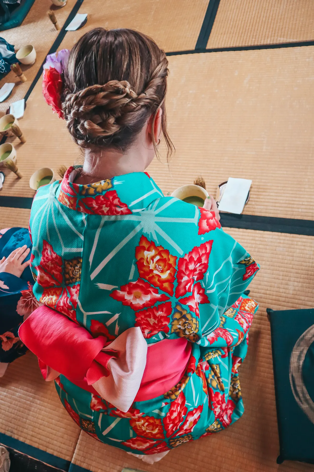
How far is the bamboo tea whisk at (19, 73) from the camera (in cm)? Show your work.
Edges: (13, 63), (23, 82)
Actual size ≈ 18.7 cm
Size in the image = √((23 − 13)² + (82 − 63)²) = 21 px
Focal length ≈ 310 px
Depth = focal length × actual size ÷ size in the image = 310 × 18.7 ÷ 21 = 276.0 cm
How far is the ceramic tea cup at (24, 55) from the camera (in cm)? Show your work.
Edges: (15, 54), (36, 54)
Actual size ≈ 18.6 cm
Size in the image = 36 − 15 = 21 px
Depth = focal length × actual size ÷ size in the image = 310 × 18.6 ÷ 21 = 274.6 cm
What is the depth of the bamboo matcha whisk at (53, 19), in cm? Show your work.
Edges: (49, 10), (58, 30)
Actual size ≈ 20.3 cm
Size in the image = √((58 − 49)² + (30 − 10)²) = 22 px
Depth = focal length × actual size ÷ size in the image = 310 × 20.3 ÷ 22 = 286.0 cm
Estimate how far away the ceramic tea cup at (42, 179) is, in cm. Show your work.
Edges: (29, 183), (53, 172)
Actual size ≈ 17.5 cm
Size in the image = √((53 − 29)² + (183 − 172)²) = 26 px
Depth = focal length × actual size ÷ size in the image = 310 × 17.5 ÷ 26 = 208.7 cm
